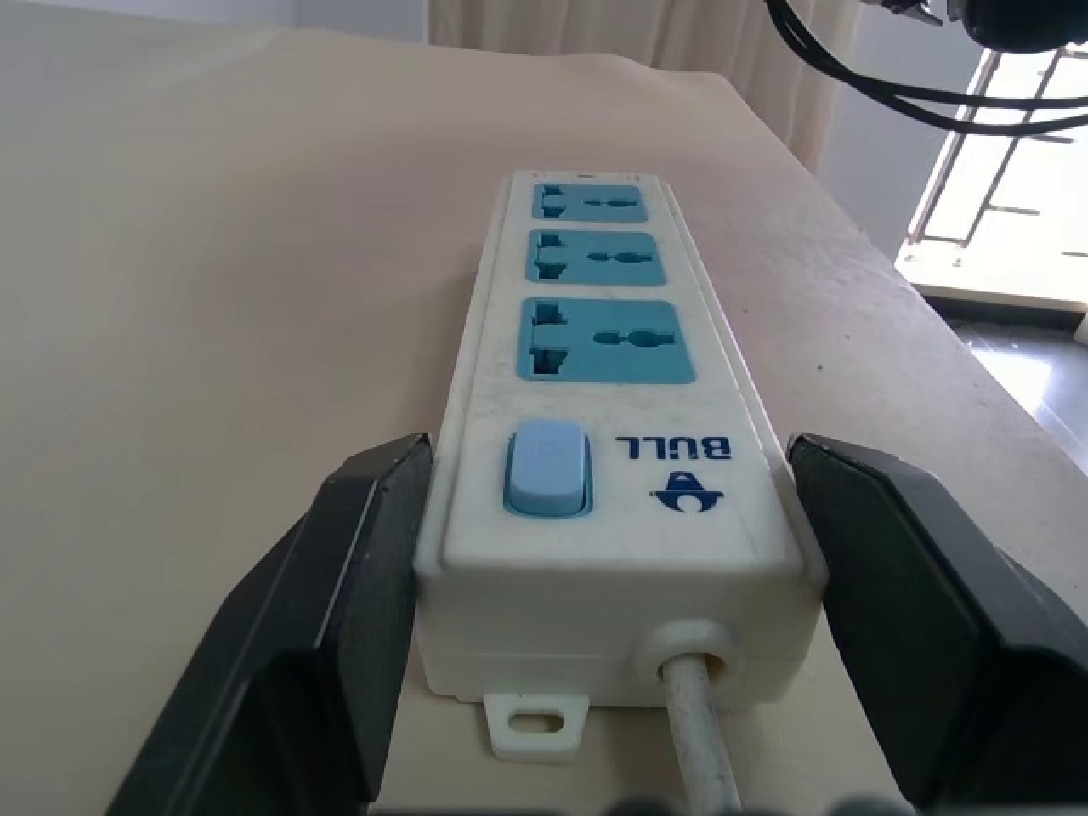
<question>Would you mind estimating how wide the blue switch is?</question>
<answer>0.012m</answer>
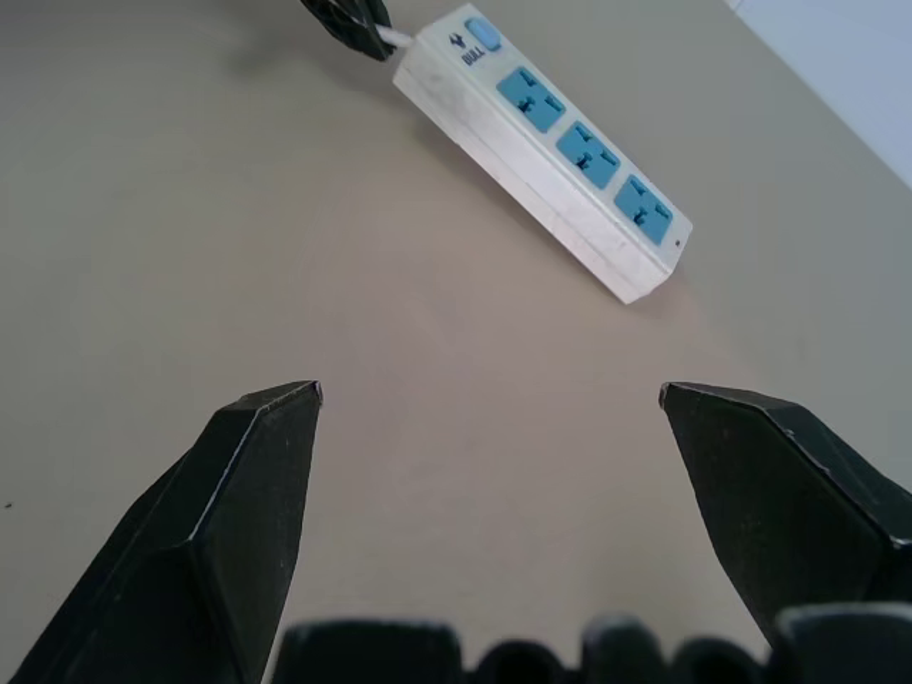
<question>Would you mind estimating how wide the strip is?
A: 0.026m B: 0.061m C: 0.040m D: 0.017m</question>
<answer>B: 0.061m</answer>
